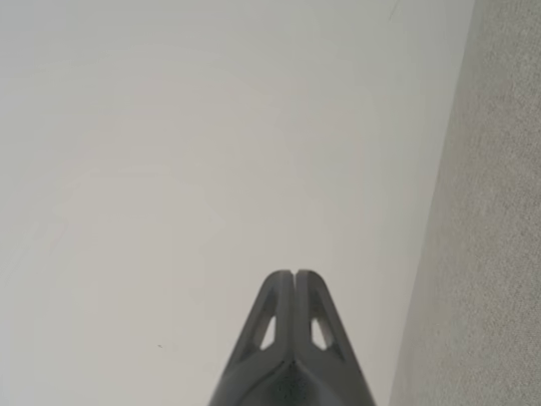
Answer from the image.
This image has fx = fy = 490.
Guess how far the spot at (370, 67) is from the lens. 56.8 cm or so.
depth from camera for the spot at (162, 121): The spot at (162, 121) sits about 58.6 cm away.
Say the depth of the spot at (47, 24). 53.1 cm or so.
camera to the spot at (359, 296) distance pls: Around 71.4 cm.
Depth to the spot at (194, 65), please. Estimated at 56.0 cm.
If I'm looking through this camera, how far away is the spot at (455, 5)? I'd estimate 53.6 cm.
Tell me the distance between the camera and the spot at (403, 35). Around 55.1 cm.
